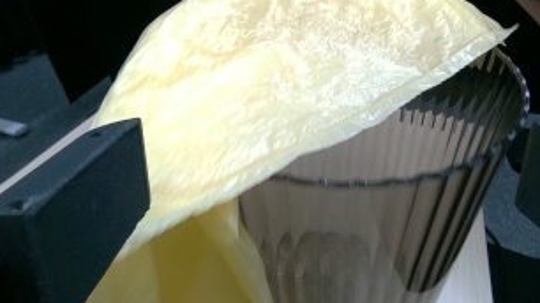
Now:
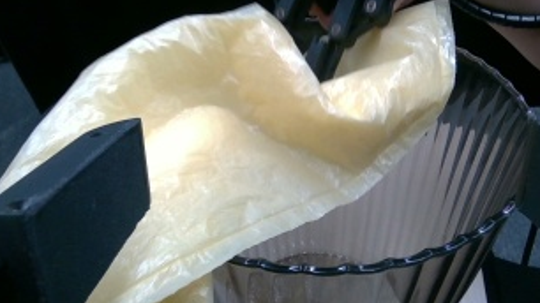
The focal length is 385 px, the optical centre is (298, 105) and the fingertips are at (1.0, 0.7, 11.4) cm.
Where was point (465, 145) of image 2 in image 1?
[474, 138]
